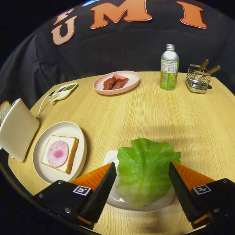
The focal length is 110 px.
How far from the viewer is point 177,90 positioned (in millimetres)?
332

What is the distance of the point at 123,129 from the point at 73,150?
137 mm

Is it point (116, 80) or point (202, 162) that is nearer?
point (202, 162)

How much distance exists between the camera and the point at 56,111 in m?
0.42

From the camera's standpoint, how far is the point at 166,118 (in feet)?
0.84

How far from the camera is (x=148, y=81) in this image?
16.33 inches

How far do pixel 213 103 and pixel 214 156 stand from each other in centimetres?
21.9

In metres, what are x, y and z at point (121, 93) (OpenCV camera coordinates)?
(0.014, -0.103, 0.390)

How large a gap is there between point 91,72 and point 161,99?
629mm

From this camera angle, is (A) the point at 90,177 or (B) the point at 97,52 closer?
(A) the point at 90,177

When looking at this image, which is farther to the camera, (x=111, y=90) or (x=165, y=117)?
(x=111, y=90)

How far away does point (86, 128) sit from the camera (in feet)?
1.00

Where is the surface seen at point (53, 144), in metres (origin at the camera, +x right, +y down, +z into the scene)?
(-0.176, 0.075, 0.241)

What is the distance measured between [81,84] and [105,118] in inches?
14.48

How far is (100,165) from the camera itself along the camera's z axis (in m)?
0.21

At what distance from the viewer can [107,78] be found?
1.638ft

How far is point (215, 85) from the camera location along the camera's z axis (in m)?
0.31
